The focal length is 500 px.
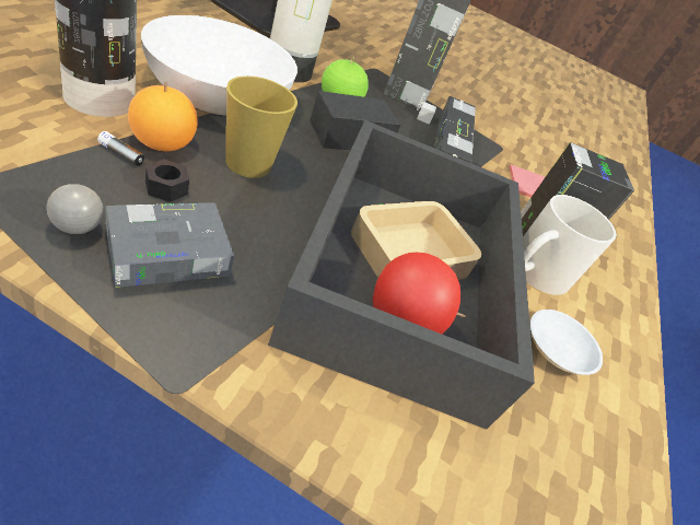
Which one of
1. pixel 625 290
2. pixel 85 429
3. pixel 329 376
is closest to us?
pixel 329 376

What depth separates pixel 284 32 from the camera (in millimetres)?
725

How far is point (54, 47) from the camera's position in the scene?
63.4cm

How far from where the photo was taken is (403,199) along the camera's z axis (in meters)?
0.629

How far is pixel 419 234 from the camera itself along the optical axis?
582 mm

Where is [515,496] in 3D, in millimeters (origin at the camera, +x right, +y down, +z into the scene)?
(130, 183, 390)

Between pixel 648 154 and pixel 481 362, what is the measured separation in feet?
2.978

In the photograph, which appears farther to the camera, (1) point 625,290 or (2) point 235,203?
(1) point 625,290

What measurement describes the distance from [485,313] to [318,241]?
0.197 m

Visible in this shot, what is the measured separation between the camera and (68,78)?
536 mm

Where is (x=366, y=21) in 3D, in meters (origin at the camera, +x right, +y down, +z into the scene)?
(0.037, -0.530, 1.090)

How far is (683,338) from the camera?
2.036 meters

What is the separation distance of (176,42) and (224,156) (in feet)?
0.696

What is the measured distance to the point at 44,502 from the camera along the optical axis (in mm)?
971

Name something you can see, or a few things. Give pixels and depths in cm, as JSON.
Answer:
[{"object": "bowl", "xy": [566, 342], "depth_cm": 53.1}, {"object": "tray", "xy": [413, 235], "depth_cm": 57.7}, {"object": "ball", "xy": [74, 209], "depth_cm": 40.8}, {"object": "mug", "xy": [564, 243], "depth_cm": 54.5}]

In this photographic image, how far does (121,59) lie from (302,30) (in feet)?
0.926

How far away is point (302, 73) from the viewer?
2.526ft

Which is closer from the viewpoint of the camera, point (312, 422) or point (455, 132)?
point (312, 422)
